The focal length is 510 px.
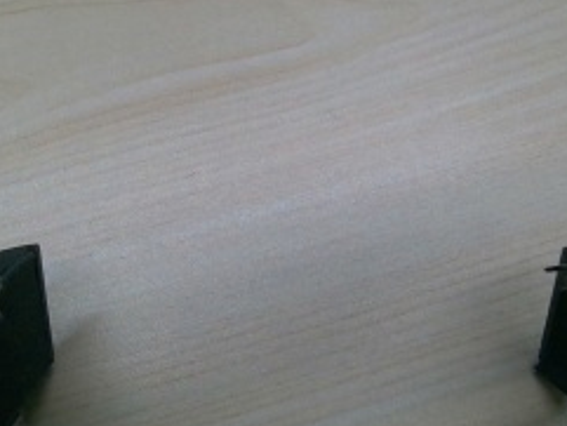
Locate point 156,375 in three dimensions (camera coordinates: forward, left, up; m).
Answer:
(0.118, 0.030, -0.039)

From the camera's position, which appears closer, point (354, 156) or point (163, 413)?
point (163, 413)

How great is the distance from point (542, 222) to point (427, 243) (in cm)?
3.2

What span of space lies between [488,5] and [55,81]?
0.447 feet

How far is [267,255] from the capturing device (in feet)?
0.431

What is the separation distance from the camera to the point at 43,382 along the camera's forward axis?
0.379ft

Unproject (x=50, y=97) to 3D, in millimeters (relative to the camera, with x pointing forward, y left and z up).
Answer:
(146, 68, 34)

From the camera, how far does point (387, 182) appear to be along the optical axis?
0.142m

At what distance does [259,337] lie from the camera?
12.3cm

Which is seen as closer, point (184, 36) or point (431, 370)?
point (431, 370)

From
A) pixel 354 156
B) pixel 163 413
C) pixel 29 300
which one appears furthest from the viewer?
pixel 354 156

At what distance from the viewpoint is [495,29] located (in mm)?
165

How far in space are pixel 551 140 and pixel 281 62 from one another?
81 mm

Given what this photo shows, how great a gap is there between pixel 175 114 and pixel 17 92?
47 millimetres

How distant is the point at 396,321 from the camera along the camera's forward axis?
128 mm

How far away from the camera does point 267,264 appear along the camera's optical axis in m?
0.130

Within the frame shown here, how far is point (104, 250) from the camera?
129mm

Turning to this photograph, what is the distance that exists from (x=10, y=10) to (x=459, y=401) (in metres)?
0.173

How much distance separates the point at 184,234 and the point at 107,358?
36mm

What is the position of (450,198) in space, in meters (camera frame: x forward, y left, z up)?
(0.141, -0.045, 0.004)

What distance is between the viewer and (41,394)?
115 millimetres

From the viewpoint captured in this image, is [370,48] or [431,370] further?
[370,48]

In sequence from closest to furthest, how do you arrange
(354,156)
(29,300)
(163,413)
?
(29,300), (163,413), (354,156)
